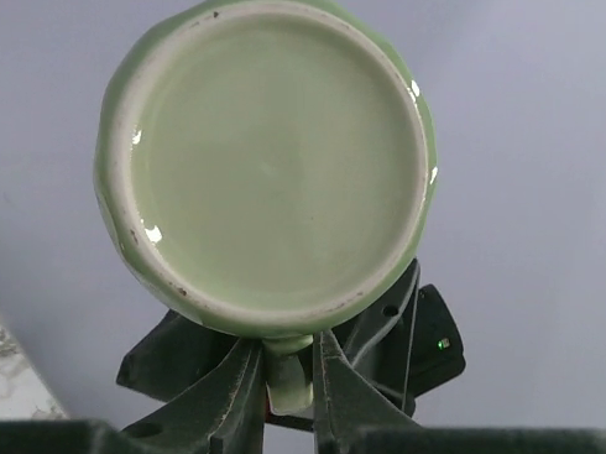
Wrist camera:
Quick check: width of the mug @ (265, 171)? Report lengths in millimeters. Digits only.
77
